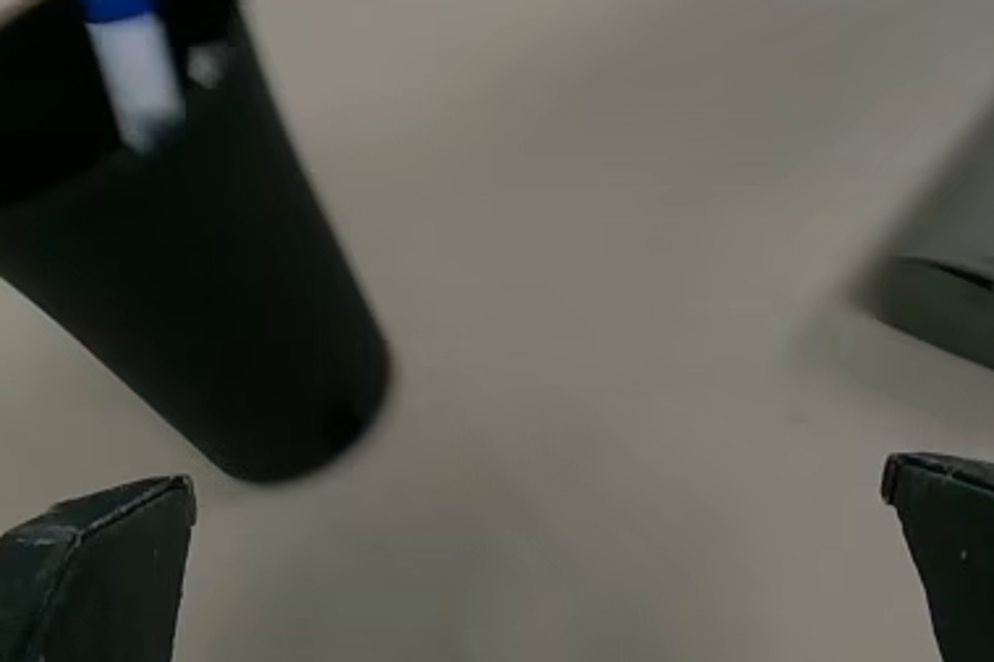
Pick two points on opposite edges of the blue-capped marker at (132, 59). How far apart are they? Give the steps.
True size: about 1.5 cm
Opposite edges: (99, 70), (164, 50)
Size in the image = sqrt((164 - 99)^2 + (70 - 50)^2) = 68 px
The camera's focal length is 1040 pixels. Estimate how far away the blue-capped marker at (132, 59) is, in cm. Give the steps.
Distance from the camera = focal length * true size / size in the image = 1040 * 1.5 / 68 = 22.9 cm
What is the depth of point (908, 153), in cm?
26.5
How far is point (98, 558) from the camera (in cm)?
8.0
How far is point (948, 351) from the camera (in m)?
0.23
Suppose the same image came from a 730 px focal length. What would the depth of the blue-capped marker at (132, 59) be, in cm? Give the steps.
Distance from the camera = focal length * true size / size in the image = 730 * 1.5 / 68 = 16.1 cm
